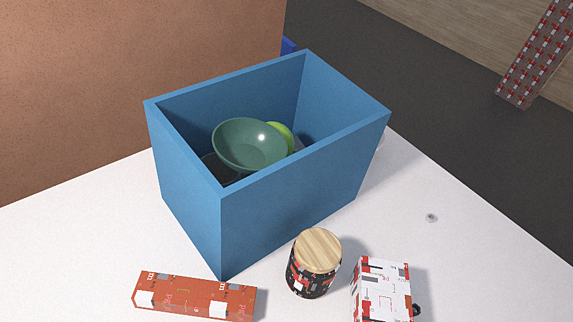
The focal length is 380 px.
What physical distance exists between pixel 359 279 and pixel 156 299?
0.29 meters

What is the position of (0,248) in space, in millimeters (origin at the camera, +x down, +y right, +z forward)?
(135, -438, 580)

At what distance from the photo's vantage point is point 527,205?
200.4cm

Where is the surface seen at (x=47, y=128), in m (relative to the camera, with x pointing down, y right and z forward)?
(-0.070, -0.507, 0.803)

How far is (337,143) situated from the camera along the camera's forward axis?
521mm

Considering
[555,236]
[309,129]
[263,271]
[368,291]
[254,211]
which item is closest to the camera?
[254,211]

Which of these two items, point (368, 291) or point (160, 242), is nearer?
point (368, 291)

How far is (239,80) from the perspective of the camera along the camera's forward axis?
59.7 centimetres

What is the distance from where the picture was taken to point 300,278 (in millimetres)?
543

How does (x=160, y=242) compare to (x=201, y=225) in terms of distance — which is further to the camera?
(x=160, y=242)

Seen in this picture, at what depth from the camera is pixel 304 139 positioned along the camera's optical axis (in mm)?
767

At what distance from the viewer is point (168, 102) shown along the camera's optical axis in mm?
535

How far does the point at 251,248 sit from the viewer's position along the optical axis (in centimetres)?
56.8

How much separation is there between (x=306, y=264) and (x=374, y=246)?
0.19 m

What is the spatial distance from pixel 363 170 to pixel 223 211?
0.989 feet

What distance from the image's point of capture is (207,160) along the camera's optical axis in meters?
0.64

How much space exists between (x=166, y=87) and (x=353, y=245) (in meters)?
0.60

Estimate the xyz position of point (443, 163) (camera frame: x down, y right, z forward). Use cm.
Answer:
(1.3, 89.2, 214.7)

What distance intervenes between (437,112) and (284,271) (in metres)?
2.17

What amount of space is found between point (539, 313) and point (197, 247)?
566mm

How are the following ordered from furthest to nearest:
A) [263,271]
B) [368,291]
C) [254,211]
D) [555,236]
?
[555,236] > [263,271] > [368,291] > [254,211]

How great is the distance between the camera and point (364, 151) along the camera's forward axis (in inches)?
23.68
